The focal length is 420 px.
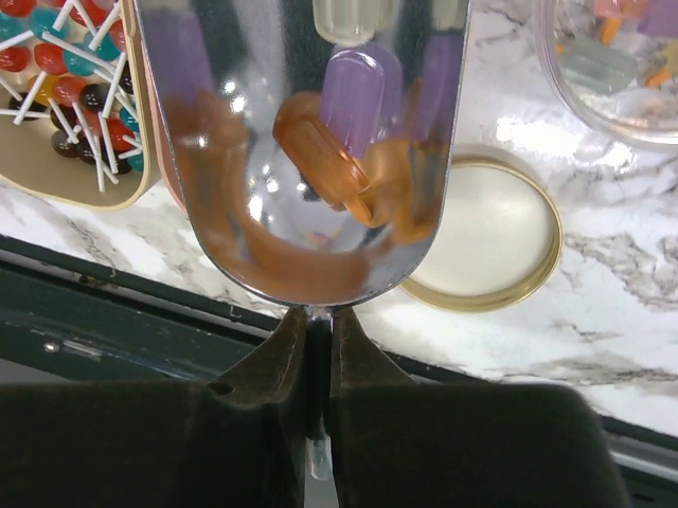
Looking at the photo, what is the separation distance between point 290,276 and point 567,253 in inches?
6.31

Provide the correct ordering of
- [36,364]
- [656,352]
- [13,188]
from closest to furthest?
[656,352] < [13,188] < [36,364]

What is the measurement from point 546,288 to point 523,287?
0.015 meters

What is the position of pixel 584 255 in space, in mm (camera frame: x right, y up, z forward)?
(120, 0, 204)

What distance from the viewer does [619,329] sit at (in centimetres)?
22.5

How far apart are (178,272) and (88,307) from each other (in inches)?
4.15

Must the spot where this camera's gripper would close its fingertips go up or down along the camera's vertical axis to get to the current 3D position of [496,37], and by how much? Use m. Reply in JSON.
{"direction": "up", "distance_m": 0.104}

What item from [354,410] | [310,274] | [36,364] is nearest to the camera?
[354,410]

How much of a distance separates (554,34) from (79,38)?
0.650 feet

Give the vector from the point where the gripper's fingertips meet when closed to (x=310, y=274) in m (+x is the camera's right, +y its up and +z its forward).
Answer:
(-0.002, 0.015, -0.043)

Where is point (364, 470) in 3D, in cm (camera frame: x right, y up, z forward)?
(0.2, -1.6, 3.1)

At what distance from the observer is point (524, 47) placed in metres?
0.159

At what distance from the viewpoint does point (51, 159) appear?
0.704ft

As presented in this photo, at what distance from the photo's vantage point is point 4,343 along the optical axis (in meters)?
0.375

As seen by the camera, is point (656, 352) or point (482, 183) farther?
point (656, 352)

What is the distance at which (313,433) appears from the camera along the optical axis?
0.102m

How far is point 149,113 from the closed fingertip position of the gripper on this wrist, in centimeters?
10.5

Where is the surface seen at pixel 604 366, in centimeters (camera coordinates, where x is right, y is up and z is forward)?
(15.5, -6.5, 24.2)

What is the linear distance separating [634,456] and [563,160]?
0.234 metres

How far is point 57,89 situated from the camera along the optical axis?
0.636ft

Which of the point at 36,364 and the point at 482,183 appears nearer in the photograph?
the point at 482,183

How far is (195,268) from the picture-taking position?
0.269 metres

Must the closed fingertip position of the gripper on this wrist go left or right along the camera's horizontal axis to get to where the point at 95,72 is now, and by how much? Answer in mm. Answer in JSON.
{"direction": "left", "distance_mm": 107}

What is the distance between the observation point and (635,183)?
0.179 meters

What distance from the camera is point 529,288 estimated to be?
211 mm

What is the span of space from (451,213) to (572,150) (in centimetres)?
5.8

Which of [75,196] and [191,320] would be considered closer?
[75,196]
